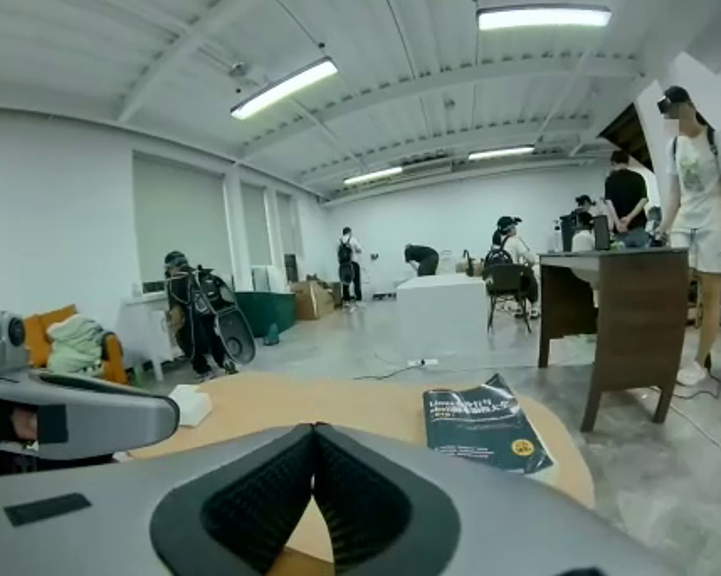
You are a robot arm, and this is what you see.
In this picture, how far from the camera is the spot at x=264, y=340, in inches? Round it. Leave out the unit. 118
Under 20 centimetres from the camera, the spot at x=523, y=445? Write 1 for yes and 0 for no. 0
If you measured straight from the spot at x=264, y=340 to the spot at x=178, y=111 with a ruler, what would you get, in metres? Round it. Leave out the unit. 2.96
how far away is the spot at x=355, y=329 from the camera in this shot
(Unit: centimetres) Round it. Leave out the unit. 324
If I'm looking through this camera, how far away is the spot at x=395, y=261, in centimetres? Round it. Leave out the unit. 543
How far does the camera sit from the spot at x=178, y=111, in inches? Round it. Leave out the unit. 82
